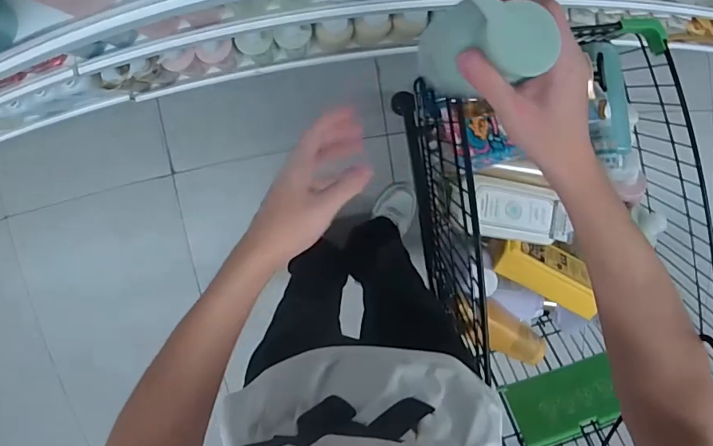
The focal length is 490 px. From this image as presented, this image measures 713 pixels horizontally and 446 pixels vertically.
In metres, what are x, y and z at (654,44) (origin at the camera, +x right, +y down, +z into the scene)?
(0.436, -0.272, 0.592)

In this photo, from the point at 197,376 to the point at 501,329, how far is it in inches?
25.76

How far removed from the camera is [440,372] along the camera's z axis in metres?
0.557

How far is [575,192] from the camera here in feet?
1.050

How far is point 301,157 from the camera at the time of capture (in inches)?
16.62

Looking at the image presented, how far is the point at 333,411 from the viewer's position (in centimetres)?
48.1

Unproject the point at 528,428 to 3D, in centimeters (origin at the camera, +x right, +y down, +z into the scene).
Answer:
(32.0, 36.7, 80.3)

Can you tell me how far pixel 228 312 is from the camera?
0.378 metres

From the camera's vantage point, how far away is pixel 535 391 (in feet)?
2.832

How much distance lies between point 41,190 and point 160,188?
15.81 inches

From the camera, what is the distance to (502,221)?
2.348 ft

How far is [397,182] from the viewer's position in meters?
1.373

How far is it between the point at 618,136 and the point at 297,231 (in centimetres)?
55.0

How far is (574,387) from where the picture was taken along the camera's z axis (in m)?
0.850

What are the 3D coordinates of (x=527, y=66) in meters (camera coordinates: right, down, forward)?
(0.106, -0.099, 0.282)

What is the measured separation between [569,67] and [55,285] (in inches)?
62.09

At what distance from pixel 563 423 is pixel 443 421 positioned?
0.445 m
